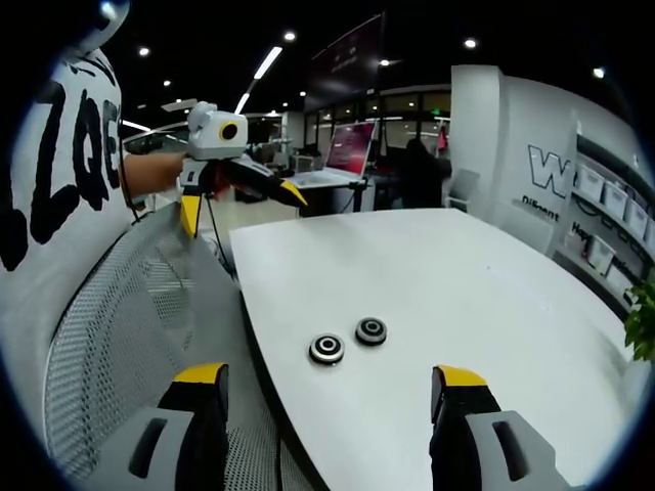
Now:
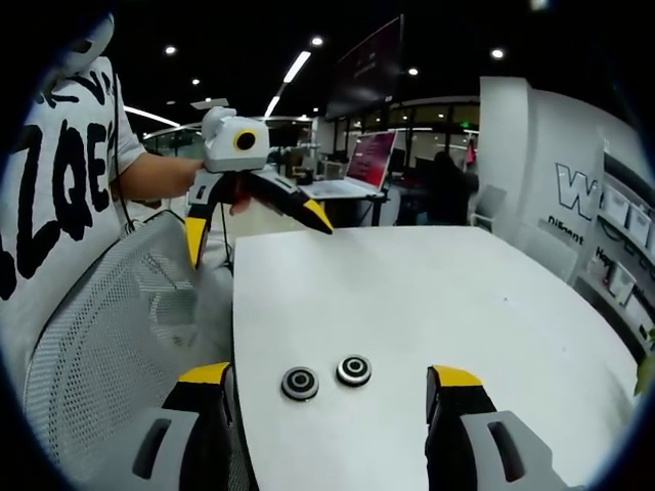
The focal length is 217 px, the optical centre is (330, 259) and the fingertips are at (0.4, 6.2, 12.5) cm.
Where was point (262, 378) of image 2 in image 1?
[288, 348]
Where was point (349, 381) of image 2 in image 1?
[369, 340]
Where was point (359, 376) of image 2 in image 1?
[377, 336]
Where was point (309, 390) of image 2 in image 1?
[336, 352]
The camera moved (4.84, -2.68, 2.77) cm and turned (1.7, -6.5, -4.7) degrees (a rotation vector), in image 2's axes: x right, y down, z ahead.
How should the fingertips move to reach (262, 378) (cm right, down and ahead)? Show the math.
In image 1: (288, 348)
Lens distortion: too large to triangulate
Depth by eye ~ 22.8 cm
Right of the camera ~ -8.4 cm
Down from the camera ~ 14.7 cm
From the fingertips = (right, down, depth) - fingertips = (-8.4, 14.7, 22.8) - (0.4, 6.2, 12.5) = (-8.8, 8.5, 10.3) cm
Between the fingers? no
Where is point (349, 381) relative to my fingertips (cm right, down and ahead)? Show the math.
In image 1: (369, 340)
Lens distortion: large, but it has little effect on this depth
With the camera's turn undone = (369, 340) rotated by (-1.7, 6.5, 4.7) degrees = (388, 354)
Disparity in x = 388 - 349 = 39 px
Pixels from centre = 388 - 330 = 58 px
Depth = (focal length * move right - pixels from centre * move ahead) / disparity = (217 * 4.84 - 58 * 2.77) / 39 = (1050.28 - 160.66) / 39 = 889.62 / 39 = 22.8 cm
Right of the camera ~ 2.2 cm
Down from the camera ~ 14.4 cm
From the fingertips = (right, down, depth) - fingertips = (2.2, 14.4, 22.8) - (0.4, 6.2, 12.5) = (1.8, 8.2, 10.3) cm
Between the fingers? no
